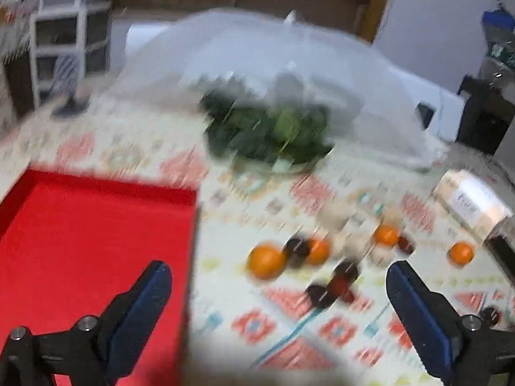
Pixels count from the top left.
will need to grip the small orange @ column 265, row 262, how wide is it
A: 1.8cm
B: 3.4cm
B
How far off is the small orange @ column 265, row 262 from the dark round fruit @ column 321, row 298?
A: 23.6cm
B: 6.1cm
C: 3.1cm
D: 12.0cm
B
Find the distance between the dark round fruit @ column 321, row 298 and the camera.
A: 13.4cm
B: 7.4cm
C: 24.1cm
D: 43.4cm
C
